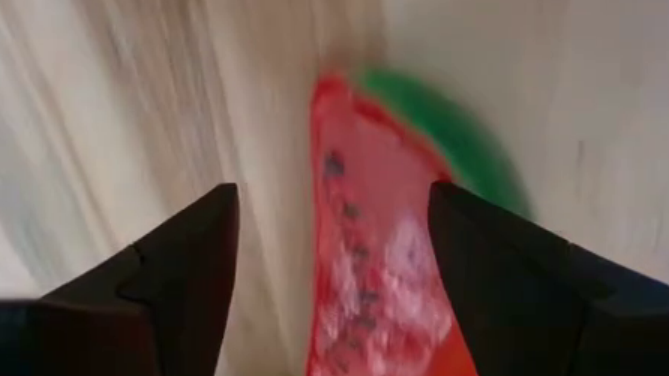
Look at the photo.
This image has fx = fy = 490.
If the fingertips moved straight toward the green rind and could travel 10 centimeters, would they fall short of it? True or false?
false

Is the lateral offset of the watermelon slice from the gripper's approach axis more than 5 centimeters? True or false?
false

